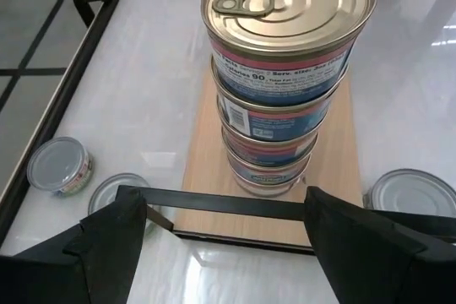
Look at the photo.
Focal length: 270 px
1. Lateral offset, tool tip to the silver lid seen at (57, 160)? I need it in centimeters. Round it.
left by 22 centimeters
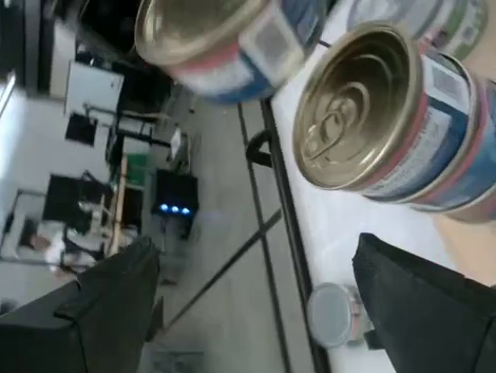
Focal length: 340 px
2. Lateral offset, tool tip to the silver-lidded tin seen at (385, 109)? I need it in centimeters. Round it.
right by 6 centimeters
